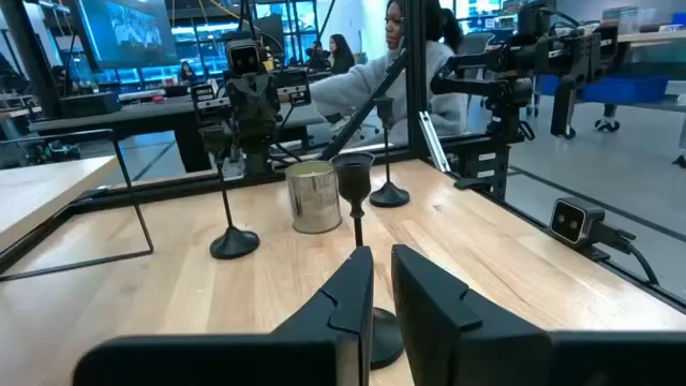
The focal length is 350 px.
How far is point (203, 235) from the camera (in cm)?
53.9
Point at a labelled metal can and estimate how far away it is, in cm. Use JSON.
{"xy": [311, 176], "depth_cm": 47.8}
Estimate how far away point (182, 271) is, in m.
0.445
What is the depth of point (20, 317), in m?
0.385
